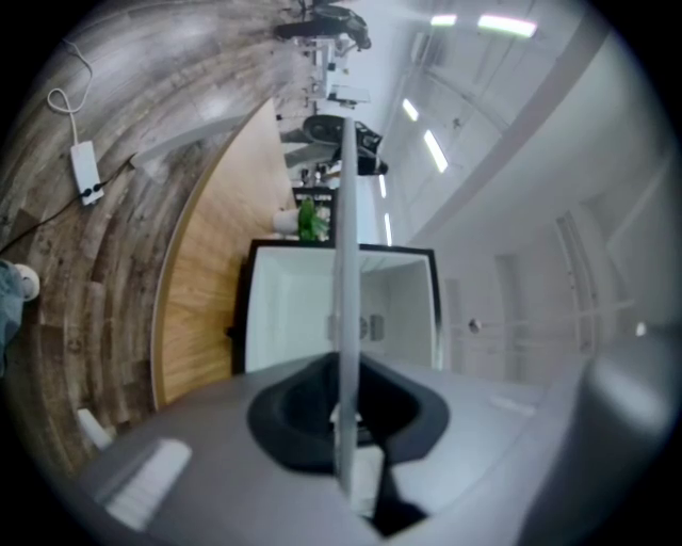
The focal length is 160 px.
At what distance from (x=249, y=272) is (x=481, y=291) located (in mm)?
3292

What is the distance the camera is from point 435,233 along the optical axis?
171.5cm

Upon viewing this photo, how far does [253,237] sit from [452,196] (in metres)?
1.751

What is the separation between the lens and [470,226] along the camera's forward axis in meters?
1.471

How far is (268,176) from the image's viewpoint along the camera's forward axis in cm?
44.3

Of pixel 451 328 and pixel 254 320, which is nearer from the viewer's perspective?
pixel 254 320

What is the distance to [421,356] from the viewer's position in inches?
13.38

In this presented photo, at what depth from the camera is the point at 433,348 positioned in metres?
0.312

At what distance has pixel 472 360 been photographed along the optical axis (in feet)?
7.401

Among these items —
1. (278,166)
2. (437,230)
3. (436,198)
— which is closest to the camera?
(278,166)

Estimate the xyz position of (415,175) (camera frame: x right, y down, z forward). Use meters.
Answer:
(1.768, -2.324, 3.343)

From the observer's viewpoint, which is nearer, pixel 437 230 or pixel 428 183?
pixel 437 230

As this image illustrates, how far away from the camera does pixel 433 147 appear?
249.2 centimetres

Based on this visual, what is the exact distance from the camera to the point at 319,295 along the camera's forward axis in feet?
1.692

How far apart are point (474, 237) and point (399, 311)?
195.6 cm

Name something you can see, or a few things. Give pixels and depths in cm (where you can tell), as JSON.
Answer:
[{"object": "shelf", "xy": [345, 267]}, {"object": "empty fridge", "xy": [293, 310], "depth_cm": 49.6}]

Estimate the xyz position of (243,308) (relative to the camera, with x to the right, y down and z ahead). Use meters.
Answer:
(-0.204, 0.077, 0.299)

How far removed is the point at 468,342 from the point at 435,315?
328.9 cm
